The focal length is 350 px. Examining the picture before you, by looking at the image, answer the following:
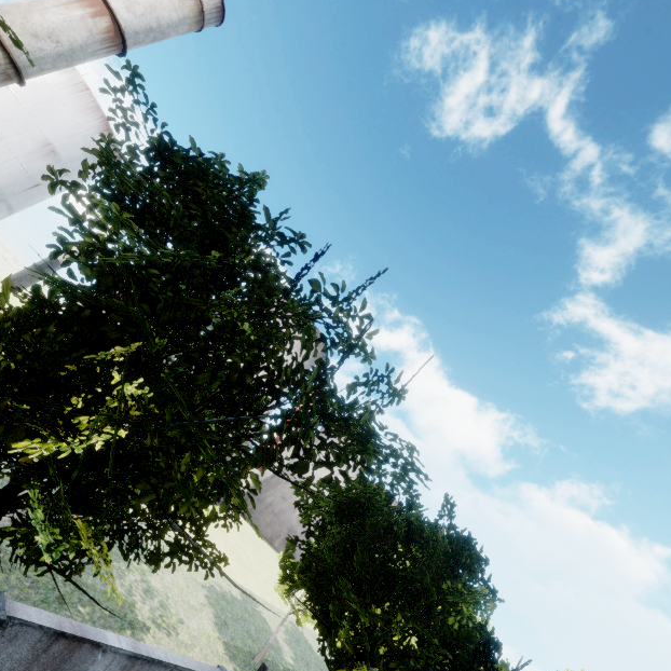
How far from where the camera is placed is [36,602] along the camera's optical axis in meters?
9.11

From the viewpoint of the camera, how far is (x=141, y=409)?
5.23 meters

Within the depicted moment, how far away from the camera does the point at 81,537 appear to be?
14.9 ft

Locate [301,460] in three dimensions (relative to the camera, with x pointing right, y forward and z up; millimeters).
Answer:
(-417, 4272, -1536)

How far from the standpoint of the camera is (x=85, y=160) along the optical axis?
453 cm

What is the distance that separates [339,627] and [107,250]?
42.7 feet

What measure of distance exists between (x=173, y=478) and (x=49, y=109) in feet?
276

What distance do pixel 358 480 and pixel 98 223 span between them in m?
12.3

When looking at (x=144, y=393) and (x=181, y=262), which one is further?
(x=144, y=393)

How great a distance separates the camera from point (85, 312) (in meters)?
5.56

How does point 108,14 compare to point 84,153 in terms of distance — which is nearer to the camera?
point 108,14

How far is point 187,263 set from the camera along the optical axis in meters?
4.51

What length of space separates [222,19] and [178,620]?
6073 cm

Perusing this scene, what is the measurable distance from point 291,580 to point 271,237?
2123 centimetres

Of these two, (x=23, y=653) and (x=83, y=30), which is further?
(x=83, y=30)

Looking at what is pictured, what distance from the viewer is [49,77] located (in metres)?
59.9

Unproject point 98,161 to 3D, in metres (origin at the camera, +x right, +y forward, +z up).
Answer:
(-4.29, 6.28, 3.16)

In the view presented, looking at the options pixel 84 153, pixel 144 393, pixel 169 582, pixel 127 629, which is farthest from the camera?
pixel 84 153

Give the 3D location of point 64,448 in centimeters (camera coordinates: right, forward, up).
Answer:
(-346, 445, -144)

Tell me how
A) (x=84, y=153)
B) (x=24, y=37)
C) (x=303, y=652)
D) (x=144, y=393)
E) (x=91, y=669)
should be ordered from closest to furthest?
(x=91, y=669), (x=144, y=393), (x=303, y=652), (x=24, y=37), (x=84, y=153)

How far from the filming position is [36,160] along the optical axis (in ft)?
204

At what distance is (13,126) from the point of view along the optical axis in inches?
2287

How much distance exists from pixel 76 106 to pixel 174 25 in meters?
37.0
